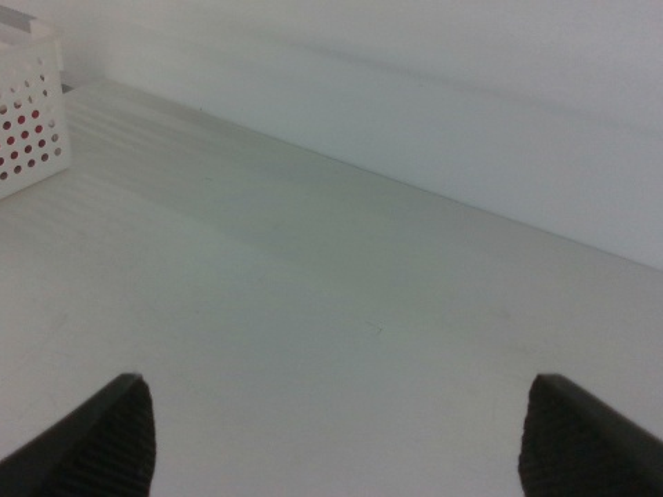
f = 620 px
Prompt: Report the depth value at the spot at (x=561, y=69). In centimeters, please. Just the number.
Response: 54.8

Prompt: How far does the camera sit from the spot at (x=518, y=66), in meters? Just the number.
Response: 0.566

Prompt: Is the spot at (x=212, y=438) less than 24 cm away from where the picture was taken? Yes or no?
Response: no

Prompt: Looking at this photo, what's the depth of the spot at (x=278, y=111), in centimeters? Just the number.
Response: 75.0

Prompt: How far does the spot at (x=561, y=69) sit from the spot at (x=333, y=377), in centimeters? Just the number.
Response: 32.9

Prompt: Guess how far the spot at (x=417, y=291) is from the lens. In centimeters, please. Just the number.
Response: 54.3

